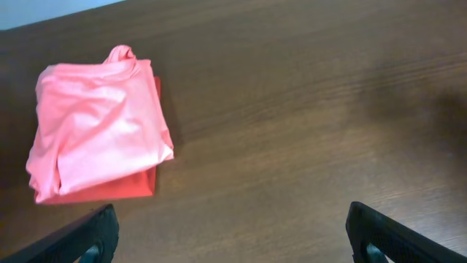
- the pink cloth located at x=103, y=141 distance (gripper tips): 0.294 meters.
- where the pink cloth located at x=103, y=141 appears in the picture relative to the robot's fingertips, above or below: Above.
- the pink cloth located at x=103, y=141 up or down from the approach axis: Down.
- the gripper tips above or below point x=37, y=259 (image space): Above.
